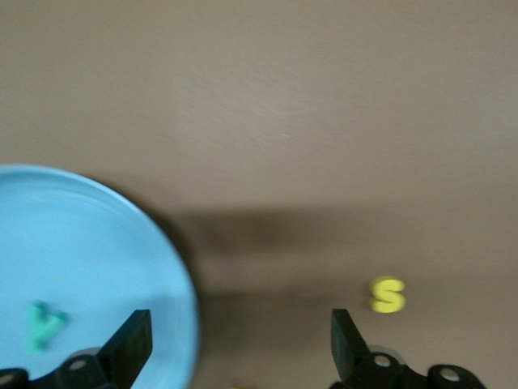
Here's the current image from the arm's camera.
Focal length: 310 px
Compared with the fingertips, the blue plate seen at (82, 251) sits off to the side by 0.11 metres to the left.
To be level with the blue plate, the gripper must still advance 0.05 metres.
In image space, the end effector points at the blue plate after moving up.
